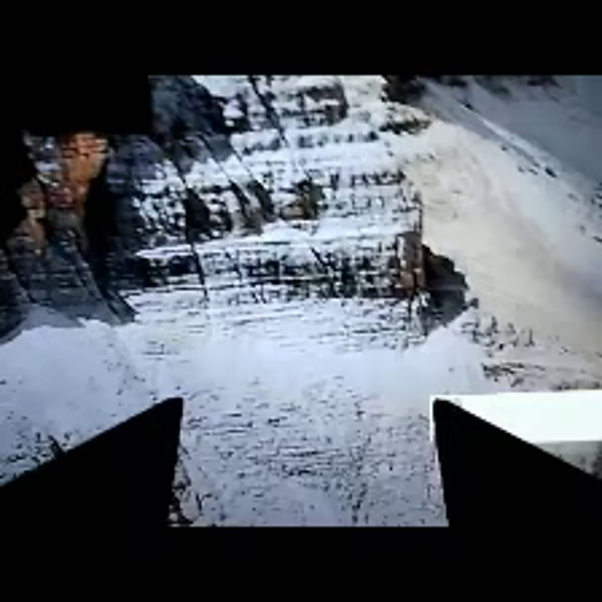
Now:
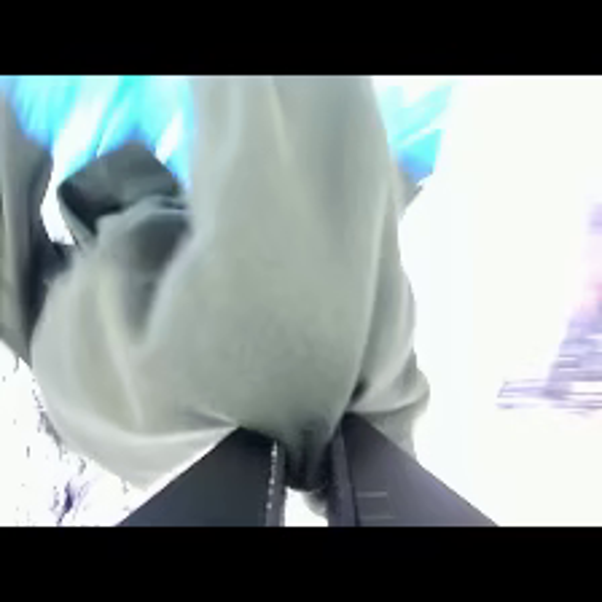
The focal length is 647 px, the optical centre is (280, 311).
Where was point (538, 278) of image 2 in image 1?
out of view
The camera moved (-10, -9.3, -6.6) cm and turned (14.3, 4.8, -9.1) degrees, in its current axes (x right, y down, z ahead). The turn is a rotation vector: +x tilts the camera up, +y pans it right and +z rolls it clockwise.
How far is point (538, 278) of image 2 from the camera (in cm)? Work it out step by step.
Same point in image 1: out of view, so can't triangulate
Depth ≈ 41.1 cm
